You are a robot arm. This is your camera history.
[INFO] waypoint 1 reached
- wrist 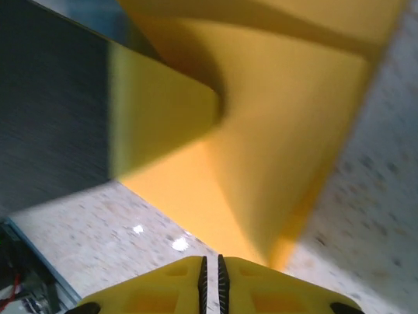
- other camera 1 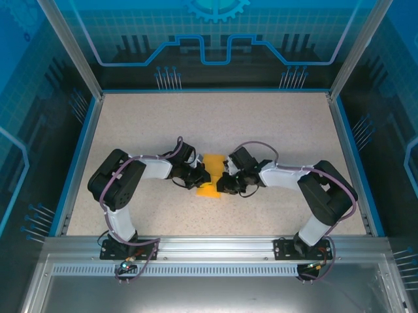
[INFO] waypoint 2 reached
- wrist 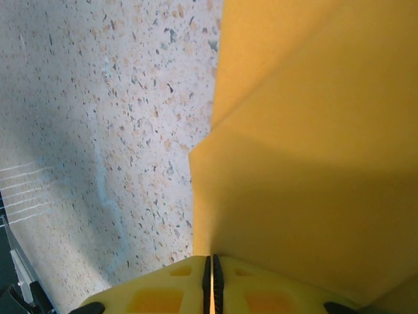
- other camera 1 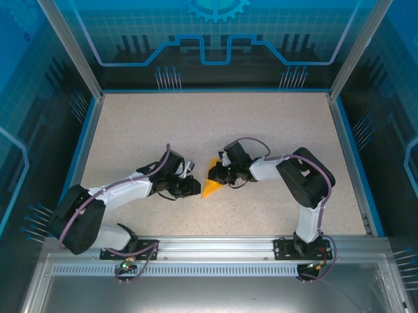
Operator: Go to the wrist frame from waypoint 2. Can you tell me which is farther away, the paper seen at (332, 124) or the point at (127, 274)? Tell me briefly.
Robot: The point at (127, 274) is further.
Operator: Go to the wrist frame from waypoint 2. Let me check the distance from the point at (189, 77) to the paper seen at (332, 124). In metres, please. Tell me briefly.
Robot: About 0.044 metres, straight-line.
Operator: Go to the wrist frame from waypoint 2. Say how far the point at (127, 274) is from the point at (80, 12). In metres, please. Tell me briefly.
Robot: It's about 0.128 metres.
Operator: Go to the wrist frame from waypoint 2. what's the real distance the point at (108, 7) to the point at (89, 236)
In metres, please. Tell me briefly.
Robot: It's about 0.141 metres.
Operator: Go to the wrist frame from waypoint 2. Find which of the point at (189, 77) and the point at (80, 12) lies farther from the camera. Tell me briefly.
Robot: I'd go with the point at (80, 12).
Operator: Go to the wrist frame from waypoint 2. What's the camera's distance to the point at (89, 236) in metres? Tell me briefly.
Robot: 0.195 metres or so.
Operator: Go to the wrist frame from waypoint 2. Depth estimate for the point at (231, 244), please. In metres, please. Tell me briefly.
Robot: It's 0.087 metres away.
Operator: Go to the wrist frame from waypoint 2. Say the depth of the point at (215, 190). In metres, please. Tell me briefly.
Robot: The camera is 0.087 metres from the point at (215, 190).
